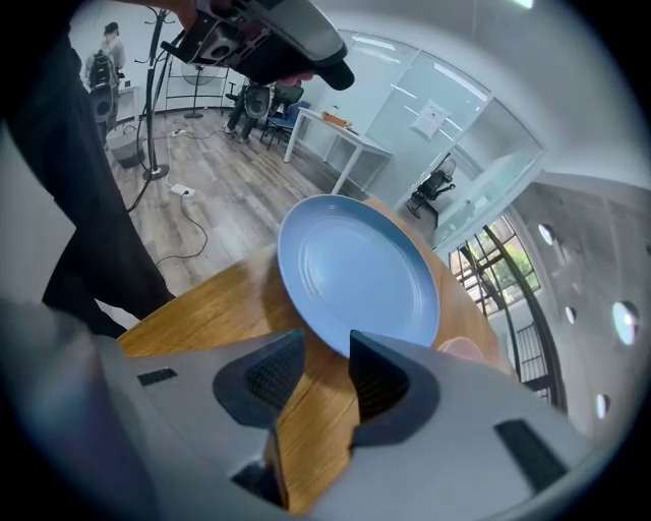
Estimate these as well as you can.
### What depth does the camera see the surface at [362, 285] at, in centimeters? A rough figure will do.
20 cm

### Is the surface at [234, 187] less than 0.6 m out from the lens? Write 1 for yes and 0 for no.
0

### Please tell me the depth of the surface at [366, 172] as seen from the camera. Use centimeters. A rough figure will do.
224 cm

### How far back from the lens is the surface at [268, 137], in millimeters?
2231 mm

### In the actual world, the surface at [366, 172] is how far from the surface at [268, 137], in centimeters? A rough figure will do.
187 cm

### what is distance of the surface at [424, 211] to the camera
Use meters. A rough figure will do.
3.71 m

